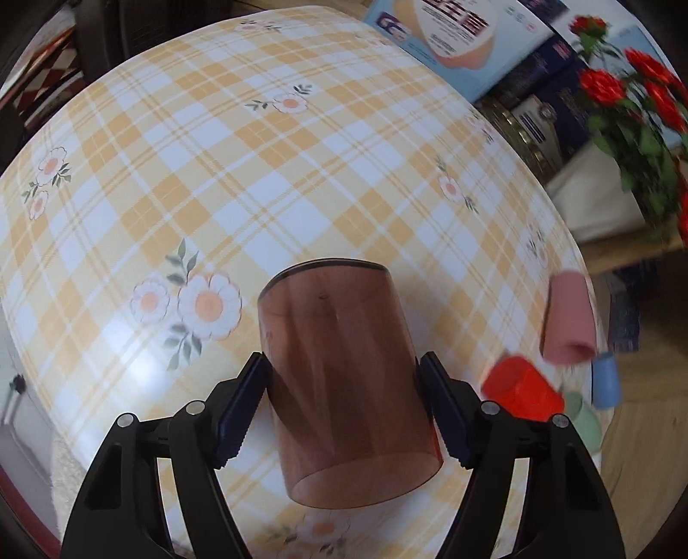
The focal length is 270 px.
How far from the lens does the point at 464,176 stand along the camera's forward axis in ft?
0.803

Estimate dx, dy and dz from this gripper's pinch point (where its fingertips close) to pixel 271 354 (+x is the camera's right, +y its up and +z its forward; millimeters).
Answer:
(-29, 6, -27)

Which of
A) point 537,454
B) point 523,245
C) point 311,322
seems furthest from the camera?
point 523,245

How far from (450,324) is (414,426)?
131mm

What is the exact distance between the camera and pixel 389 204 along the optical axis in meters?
0.198

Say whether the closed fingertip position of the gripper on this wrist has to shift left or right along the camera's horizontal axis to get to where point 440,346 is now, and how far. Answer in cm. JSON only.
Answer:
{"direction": "right", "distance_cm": 7.5}

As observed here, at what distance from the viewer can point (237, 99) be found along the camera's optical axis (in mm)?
171

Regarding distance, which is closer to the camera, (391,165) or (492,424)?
(492,424)

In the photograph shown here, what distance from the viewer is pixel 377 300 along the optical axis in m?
0.103

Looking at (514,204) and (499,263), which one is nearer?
(499,263)

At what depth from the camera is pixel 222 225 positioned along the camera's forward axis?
15.0cm

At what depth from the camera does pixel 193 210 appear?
5.72 inches

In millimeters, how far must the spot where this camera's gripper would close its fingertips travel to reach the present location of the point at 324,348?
41

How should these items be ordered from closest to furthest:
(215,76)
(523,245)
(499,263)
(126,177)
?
(126,177), (215,76), (499,263), (523,245)

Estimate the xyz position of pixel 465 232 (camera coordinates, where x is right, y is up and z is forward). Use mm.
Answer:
(113, 49, 224)

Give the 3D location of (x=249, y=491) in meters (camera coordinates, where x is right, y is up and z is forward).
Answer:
(-0.059, -0.129, 0.122)

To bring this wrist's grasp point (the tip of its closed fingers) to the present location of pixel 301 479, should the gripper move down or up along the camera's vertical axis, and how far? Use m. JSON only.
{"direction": "down", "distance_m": 0.036}

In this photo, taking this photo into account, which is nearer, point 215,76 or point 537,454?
point 537,454

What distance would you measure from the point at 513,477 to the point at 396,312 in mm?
293

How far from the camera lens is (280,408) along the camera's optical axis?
0.307ft

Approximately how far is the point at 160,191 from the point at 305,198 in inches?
4.04

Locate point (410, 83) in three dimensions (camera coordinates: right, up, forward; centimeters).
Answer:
(8.8, 26.0, 25.9)

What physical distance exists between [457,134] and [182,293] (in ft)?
1.067

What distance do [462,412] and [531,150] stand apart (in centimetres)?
61.6

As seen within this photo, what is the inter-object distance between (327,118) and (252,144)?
0.239 ft

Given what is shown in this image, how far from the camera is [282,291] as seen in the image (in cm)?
10.4

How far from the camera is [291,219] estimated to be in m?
0.167
